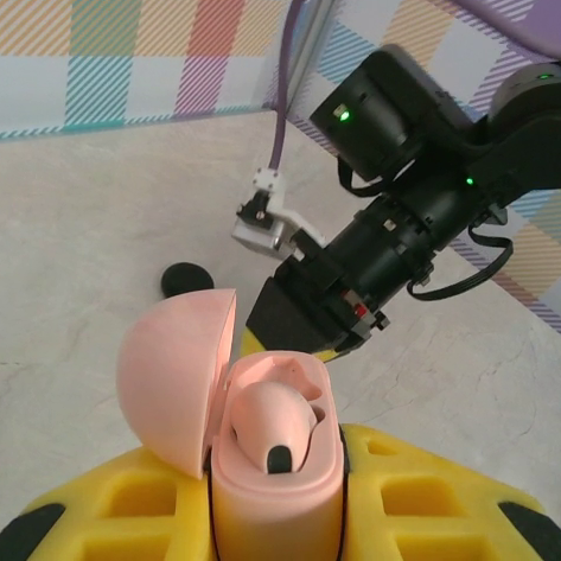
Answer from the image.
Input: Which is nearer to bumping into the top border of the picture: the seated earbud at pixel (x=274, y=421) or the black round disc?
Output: The black round disc
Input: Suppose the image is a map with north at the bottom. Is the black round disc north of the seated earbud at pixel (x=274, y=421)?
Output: No
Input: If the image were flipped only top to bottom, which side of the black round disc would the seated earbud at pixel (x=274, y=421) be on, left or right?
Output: Right
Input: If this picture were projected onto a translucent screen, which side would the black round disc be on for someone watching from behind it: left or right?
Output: Right
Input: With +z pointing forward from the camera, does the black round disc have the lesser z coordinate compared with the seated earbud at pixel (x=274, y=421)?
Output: No
